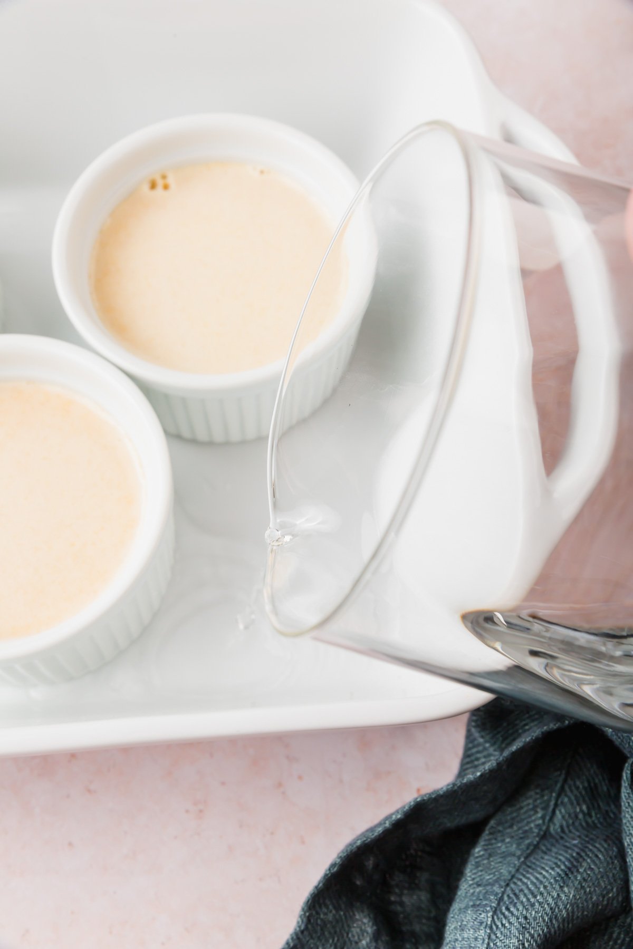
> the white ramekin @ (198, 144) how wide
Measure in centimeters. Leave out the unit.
8.9
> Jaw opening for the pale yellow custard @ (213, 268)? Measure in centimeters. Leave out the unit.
7.3
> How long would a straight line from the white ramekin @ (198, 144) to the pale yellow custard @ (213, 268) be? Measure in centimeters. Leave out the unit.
3.9
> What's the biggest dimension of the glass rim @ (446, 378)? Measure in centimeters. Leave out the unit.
9.6
